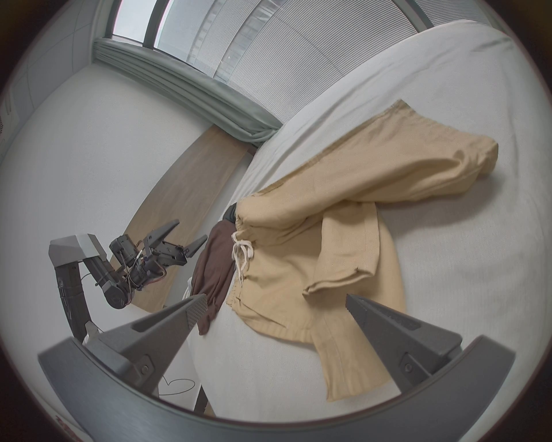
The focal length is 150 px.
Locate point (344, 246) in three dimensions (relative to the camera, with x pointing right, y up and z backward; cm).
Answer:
(6.1, -2.2, -12.3)

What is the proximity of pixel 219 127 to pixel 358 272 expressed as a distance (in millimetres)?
1448

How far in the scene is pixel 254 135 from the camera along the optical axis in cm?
112.1

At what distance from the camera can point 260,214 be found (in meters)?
0.253

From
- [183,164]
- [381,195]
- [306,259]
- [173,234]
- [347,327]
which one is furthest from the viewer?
[183,164]

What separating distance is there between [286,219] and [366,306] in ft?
0.502

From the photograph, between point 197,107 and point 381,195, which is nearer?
point 381,195

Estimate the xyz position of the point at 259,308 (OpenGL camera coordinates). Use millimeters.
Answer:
(-26, -136, -212)

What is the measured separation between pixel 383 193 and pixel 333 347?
5.76 inches

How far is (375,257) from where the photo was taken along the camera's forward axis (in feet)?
0.330

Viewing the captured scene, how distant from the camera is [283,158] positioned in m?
0.524

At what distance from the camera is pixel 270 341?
0.564 feet

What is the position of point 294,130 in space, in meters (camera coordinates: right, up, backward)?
(0.094, 0.449, -0.665)

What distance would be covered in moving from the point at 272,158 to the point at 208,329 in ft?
2.342

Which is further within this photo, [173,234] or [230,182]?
[230,182]

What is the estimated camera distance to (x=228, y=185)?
1.104m

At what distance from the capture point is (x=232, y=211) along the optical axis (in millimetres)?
525

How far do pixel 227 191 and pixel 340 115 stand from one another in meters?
0.928

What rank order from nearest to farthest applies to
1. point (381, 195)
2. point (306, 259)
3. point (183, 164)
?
point (381, 195)
point (306, 259)
point (183, 164)

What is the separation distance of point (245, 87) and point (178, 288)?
1.517 meters

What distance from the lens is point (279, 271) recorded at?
0.236 metres

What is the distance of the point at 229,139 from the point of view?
45.58 inches

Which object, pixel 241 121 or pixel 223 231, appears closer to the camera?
pixel 223 231
